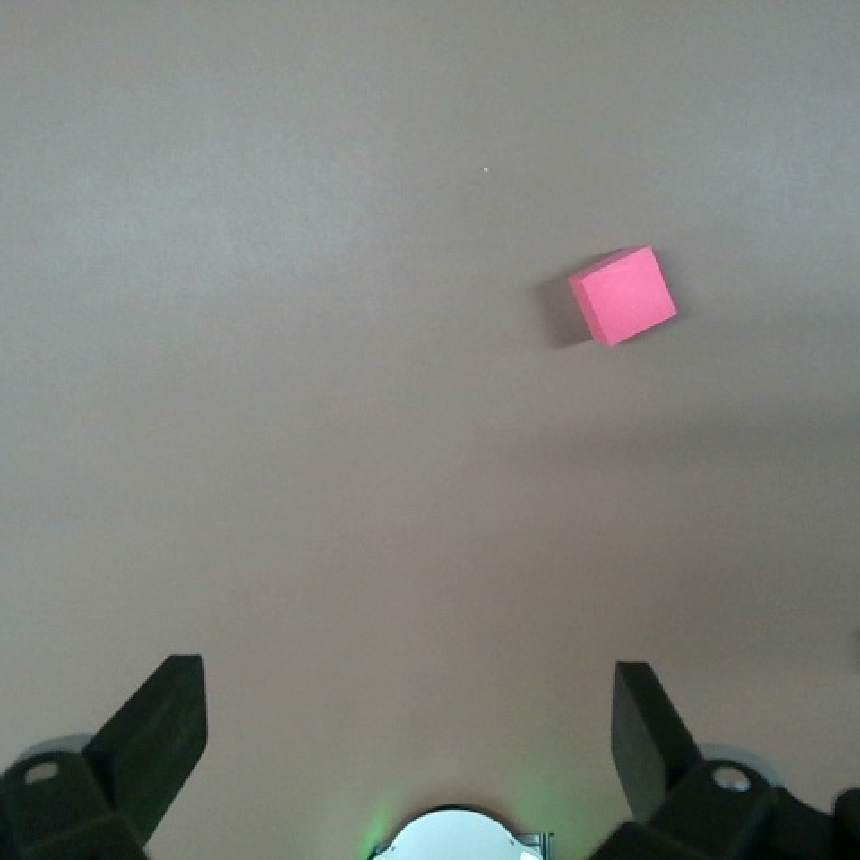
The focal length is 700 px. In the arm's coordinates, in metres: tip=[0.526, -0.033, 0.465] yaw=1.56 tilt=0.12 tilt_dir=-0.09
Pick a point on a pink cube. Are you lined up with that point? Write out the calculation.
Pink cube: pixel (624, 300)
Going straight down, the gripper lands at: (446, 400)
Gap right in the picture ≈ 0.142 m
Gap up in the picture ≈ 0.087 m
Picture right, in the arm's axes = (cos(yaw), sin(yaw)) = (cos(1.56), sin(1.56)) = (0.011, 1.000)
Picture up, in the arm's axes = (-sin(yaw), cos(yaw)) = (-1.000, 0.011)
Move = gap right · picture right + gap up · picture up = 0.142 · (0.011, 1.000) + 0.087 · (-1.000, 0.011) = (-0.085, 0.143) m
New position = tip + move = (0.526, -0.033) + (-0.085, 0.143) = (0.441, 0.110) m
Distance to move = √((-0.085)² + 0.143²) = 0.166 m
Lined up (within 0.02 m)? 0.166 ≥ 0.02, so no
